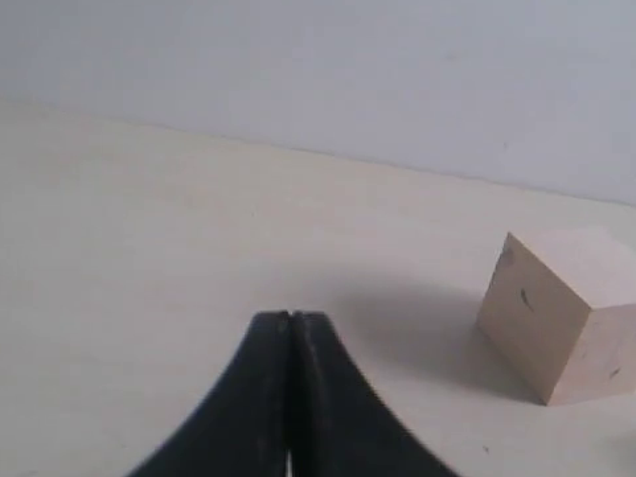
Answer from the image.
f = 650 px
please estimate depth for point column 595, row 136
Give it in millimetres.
679

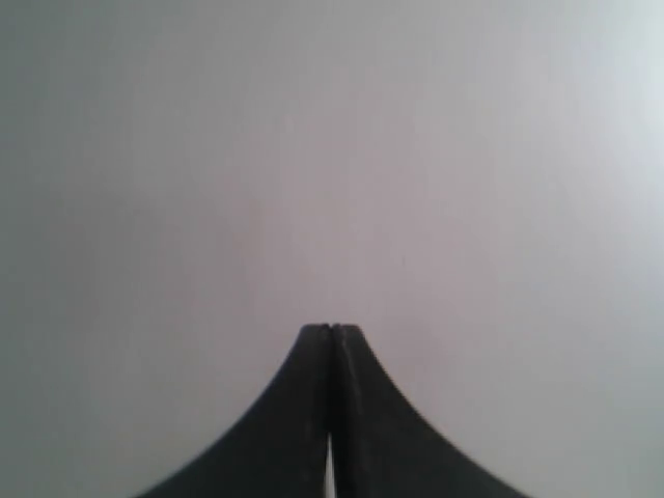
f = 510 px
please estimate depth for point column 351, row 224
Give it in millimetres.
818

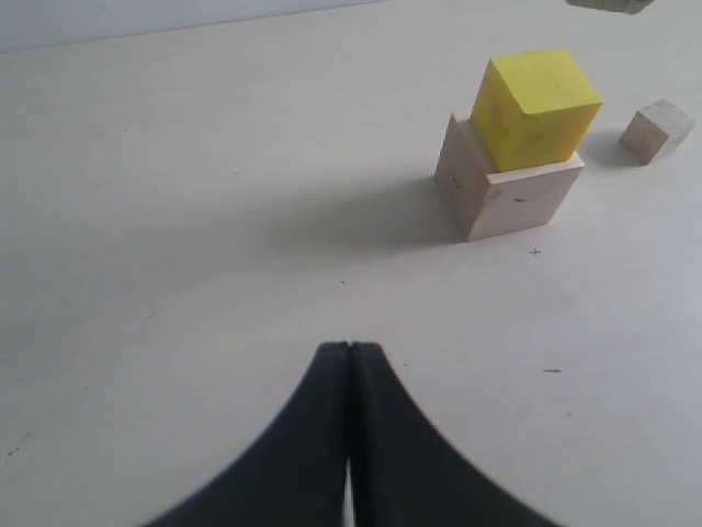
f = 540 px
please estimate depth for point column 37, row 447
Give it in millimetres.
364

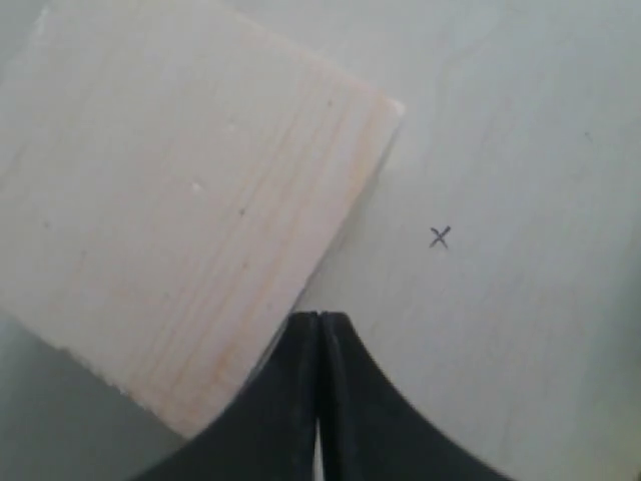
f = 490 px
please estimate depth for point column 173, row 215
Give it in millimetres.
101

